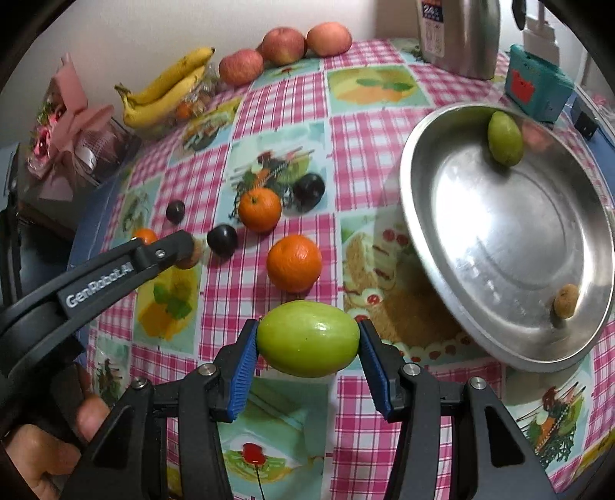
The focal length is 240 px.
[request] Is the green oval fruit or is the steel plate the farther one from the camera?
[reply] The steel plate
[request] Can I get the width of the green oval fruit? A rough figure will do.
[reply] 2 in
